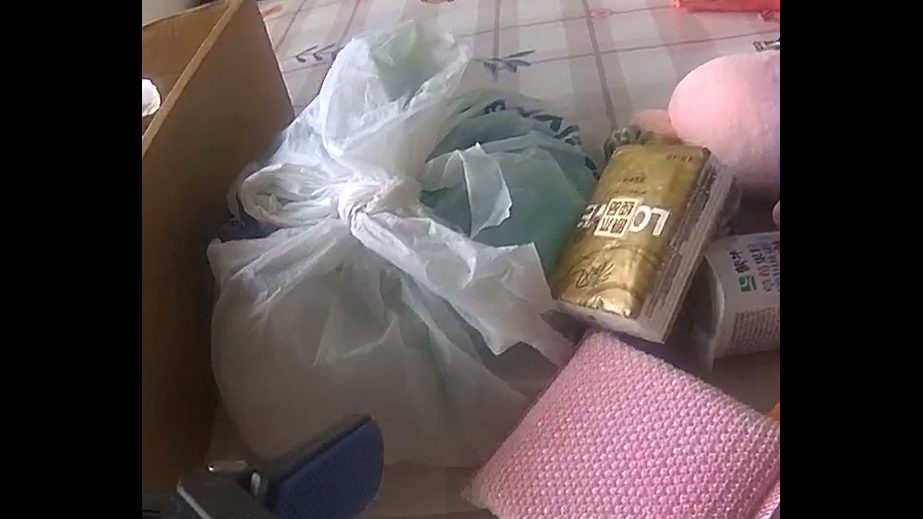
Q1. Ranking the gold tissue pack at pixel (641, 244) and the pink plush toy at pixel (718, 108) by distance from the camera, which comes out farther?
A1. The pink plush toy.

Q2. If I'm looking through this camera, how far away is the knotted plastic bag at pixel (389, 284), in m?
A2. 0.298 m.

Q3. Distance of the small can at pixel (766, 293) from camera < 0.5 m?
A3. Yes.

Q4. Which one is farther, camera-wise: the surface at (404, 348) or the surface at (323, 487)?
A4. The surface at (404, 348).

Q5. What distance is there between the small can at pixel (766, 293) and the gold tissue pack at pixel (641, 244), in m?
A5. 0.058 m.

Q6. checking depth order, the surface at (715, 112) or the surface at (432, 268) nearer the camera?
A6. The surface at (432, 268).

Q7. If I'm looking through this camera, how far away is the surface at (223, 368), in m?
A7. 0.299 m.

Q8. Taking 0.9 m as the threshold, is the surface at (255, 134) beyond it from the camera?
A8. No.

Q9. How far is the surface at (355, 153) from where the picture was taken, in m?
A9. 0.301 m.

